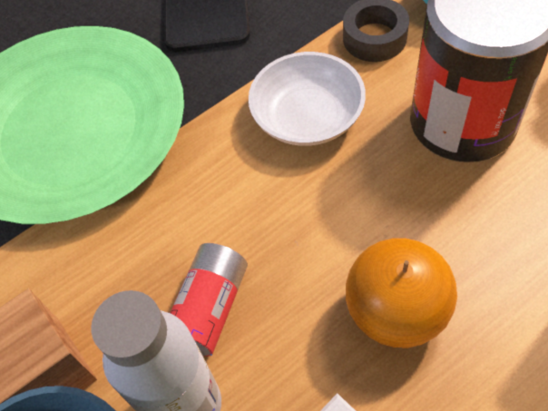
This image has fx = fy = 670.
Operator: Which is the more faraway one, the bottle at x=155, y=363 or the battery at x=210, y=293? Return JSON.
Robot: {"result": "battery"}
Operator: Need to know the nearer one: the surface at x=317, y=31 or the block at x=20, y=352. Return JSON.
Robot: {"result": "block at x=20, y=352"}
Operator: Could you work out the distance between the block at x=20, y=352 and the battery at x=210, y=293 (centimetres)? Return JSON.
Robot: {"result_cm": 11.0}
Operator: Which is closest to the camera between the surface at x=170, y=330 and the surface at x=302, y=88? Return JSON.
Robot: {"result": "surface at x=170, y=330"}
Operator: Could you estimate how far the plate at x=62, y=124 is from the camera (centimetres)? Return JSON.
Robot: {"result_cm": 50.6}
